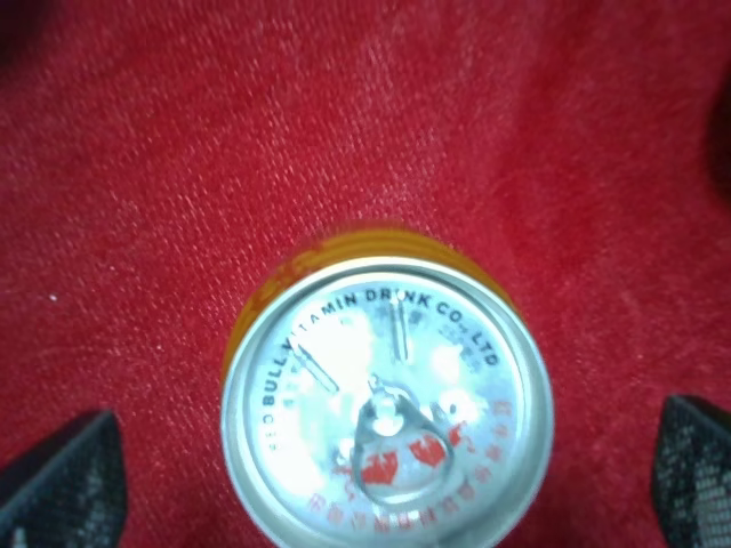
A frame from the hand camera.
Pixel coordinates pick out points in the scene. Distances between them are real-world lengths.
Q: distance between the spot at (367, 118) and the spot at (610, 394)?
Answer:
Roughly 114 mm in a straight line.
Can you see whether the spot at (610, 394) or the spot at (362, 402) is farther from the camera?
Answer:
The spot at (610, 394) lies farther out.
Is distance camera to the spot at (648, 236) smaller than 500 mm? (yes/no)
Answer:
yes
Estimate the real-world distance between the spot at (648, 236) and the spot at (329, 96).
Answer:
It's about 106 mm.
between the spot at (329, 96) and the spot at (465, 444) which is further from camera
Answer:
The spot at (329, 96) is farther.
Not the pixel distance, the real one: how far is the spot at (500, 178) from the spot at (465, 444)?
Answer:
Looks like 105 mm.
